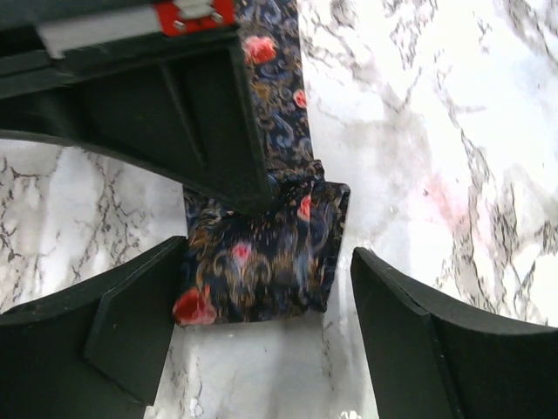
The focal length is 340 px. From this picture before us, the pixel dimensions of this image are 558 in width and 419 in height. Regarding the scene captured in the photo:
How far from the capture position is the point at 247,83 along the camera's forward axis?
0.367 ft

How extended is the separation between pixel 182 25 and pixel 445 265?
0.160 metres

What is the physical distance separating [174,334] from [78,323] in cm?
5.6

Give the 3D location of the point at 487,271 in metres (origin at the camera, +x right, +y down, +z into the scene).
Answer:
(0.108, 0.030, 0.177)

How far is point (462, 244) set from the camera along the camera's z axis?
0.180 m

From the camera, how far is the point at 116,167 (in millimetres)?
177

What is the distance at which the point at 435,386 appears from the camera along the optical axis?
6.4 centimetres

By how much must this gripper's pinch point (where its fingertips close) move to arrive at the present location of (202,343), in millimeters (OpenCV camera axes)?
(-30, 41, 6)

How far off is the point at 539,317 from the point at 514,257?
0.103 ft

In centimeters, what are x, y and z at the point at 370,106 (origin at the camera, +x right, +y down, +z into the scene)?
(5.3, -6.3, 20.0)

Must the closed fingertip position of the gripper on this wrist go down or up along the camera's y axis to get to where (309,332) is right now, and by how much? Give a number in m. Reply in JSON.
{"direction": "down", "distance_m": 0.037}

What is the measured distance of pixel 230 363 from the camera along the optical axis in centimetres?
15.4

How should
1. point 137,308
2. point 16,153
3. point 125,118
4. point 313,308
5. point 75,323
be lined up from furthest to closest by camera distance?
1. point 16,153
2. point 313,308
3. point 125,118
4. point 137,308
5. point 75,323

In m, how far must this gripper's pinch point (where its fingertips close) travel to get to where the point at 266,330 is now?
0.037

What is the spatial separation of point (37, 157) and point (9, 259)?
5.3 cm

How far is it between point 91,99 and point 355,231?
0.129 metres

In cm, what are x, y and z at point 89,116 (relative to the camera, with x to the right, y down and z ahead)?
(-6.4, -3.3, 11.4)

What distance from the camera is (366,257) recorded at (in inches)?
4.80

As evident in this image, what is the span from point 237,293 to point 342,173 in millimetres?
91

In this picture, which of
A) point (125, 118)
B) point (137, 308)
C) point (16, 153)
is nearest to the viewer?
point (137, 308)

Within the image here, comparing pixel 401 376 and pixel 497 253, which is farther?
pixel 497 253

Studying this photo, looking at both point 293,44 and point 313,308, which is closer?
point 313,308

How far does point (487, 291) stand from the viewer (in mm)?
174

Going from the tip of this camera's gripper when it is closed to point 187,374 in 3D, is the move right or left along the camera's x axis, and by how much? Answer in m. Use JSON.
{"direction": "left", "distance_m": 0.036}

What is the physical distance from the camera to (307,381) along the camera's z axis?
0.154 metres

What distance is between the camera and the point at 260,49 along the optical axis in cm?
19.6

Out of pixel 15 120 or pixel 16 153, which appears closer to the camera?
pixel 15 120
